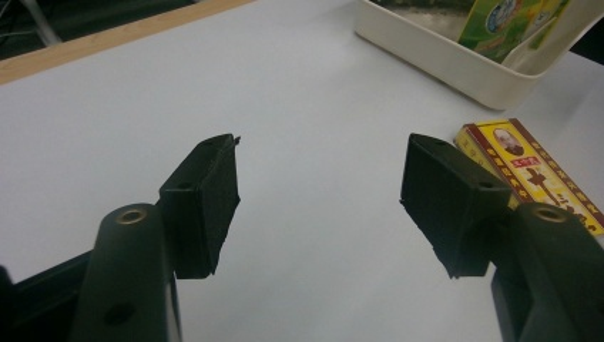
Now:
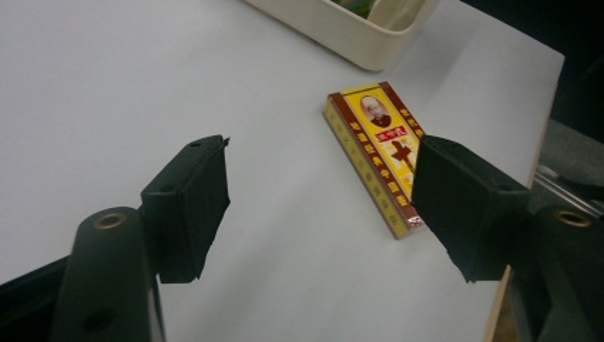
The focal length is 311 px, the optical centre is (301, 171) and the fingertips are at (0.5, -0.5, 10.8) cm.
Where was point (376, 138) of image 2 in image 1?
[512, 164]
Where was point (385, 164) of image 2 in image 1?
[522, 186]
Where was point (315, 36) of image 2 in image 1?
[444, 78]
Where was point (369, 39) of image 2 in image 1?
[500, 81]
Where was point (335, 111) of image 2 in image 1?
[470, 139]
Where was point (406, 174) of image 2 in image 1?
[544, 197]
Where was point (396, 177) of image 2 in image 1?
[534, 198]
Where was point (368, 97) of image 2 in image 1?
[499, 130]
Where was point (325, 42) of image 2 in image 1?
[453, 83]
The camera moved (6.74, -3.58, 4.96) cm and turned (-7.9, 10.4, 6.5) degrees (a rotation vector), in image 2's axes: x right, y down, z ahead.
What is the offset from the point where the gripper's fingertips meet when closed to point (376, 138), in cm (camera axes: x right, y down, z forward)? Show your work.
Same point in image 1: (512, 164)
Lens distortion: small
Corrected for the turn = (512, 164) rotated by (7.9, -10.4, -6.5) degrees = (436, 104)
Shift in x = 436 − 376 = 60 px
Pixels from centre = 436 − 301 = 135 px
Depth = (focal length × move right − pixels from centre × move ahead) / shift = (311 × 6.74 − 135 × 4.96) / 60 = (2096.14 − 669.6) / 60 = 1426.54 / 60 = 23.8 cm
Right of the camera = (x − centre x) × depth / focal length = (376 − 301) × 23.8 / 311 = 5.7 cm
Down from the camera = (y − centre y) × depth / focal length = (138 − 171) × 23.8 / 311 = -2.5 cm
Offset = (right, down, depth) − fingertips = (5.7, -2.5, 23.8) − (0.5, -0.5, 10.8) = (5.2, -2.0, 13.0) cm
Between the fingers? no
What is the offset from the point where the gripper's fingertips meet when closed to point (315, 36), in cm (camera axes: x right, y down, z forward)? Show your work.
Same point in image 1: (444, 78)
Lens distortion: small
Corrected for the turn = (444, 78) rotated by (7.9, -10.4, -6.5) degrees = (373, 24)
Shift in x = 373 − 315 = 58 px
Pixels from centre = 373 − 301 = 72 px
Depth = (focal length × move right − pixels from centre × move ahead) / shift = (311 × 6.74 − 72 × 4.96) / 58 = (2096.14 − 357.12) / 58 = 1739.02 / 58 = 30.0 cm
Right of the camera = (x − centre x) × depth / focal length = (315 − 301) × 30.0 / 311 = 1.4 cm
Down from the camera = (y − centre y) × depth / focal length = (36 − 171) × 30.0 / 311 = -13.0 cm
Offset = (right, down, depth) − fingertips = (1.4, -13.0, 30.0) − (0.5, -0.5, 10.8) = (0.9, -12.5, 19.2) cm
Between the fingers? no
